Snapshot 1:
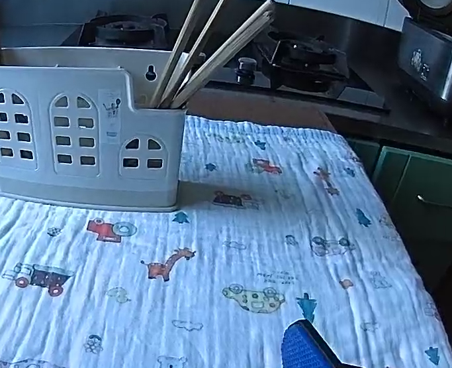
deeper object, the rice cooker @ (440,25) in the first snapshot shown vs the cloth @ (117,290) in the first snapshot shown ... The rice cooker
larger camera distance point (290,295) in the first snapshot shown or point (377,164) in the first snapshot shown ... Point (377,164) in the first snapshot shown
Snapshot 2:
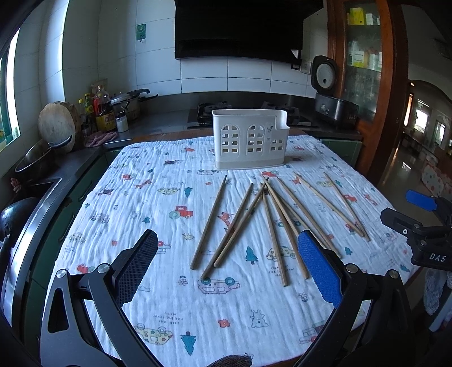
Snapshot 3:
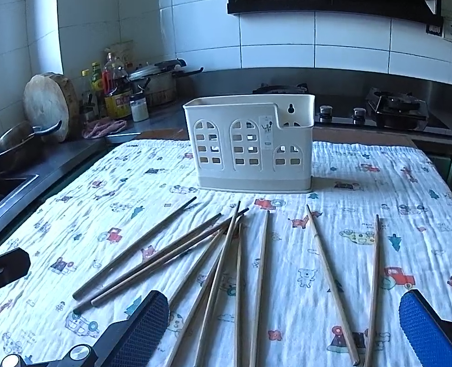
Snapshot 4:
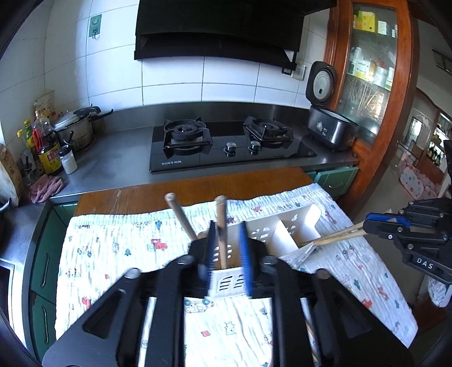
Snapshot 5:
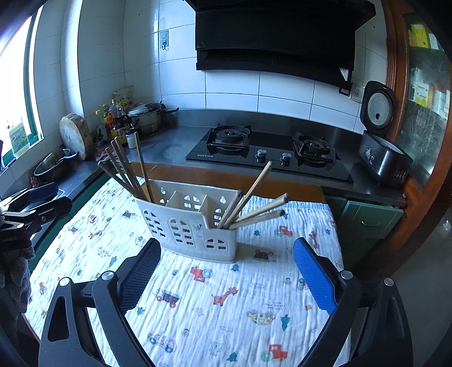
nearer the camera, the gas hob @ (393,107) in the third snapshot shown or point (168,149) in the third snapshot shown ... Point (168,149) in the third snapshot shown
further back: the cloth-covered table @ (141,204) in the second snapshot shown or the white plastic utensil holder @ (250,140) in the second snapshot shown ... The white plastic utensil holder
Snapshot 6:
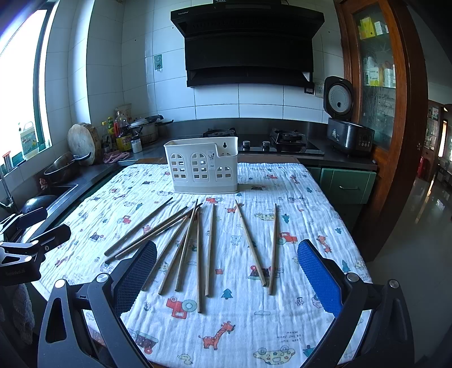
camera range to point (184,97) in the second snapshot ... 108.6 cm
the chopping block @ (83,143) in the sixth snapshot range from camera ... 78.5 cm
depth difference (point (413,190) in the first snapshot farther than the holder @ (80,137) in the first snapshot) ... 49.0 cm
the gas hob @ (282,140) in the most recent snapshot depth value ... 95.8 cm
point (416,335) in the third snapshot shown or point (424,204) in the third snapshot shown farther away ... Point (424,204) in the third snapshot shown
